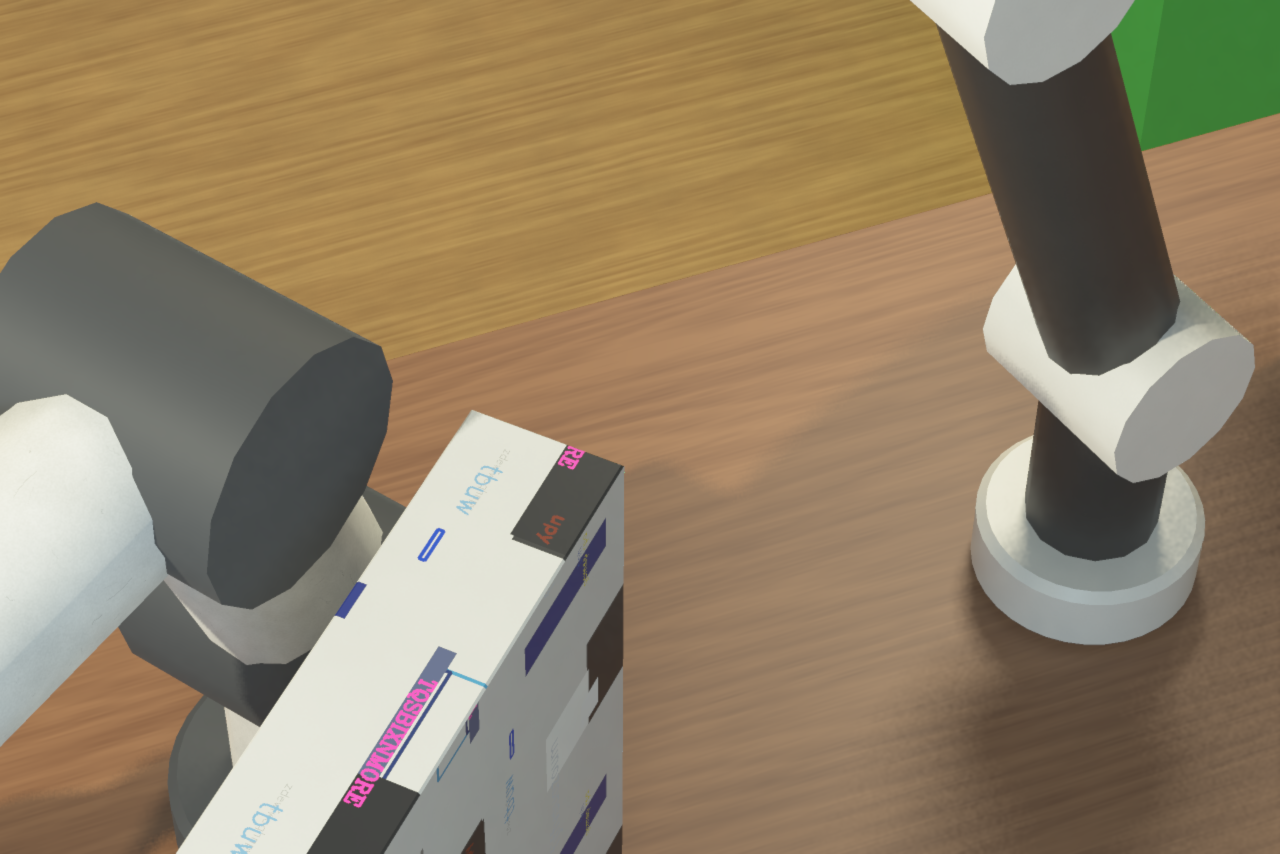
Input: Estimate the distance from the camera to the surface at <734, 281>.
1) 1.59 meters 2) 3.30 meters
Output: 1
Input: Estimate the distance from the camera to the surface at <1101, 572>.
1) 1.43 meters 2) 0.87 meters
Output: 1
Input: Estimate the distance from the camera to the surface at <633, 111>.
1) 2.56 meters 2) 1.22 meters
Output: 1
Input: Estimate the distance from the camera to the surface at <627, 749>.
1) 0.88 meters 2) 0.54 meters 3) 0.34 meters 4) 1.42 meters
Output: 4
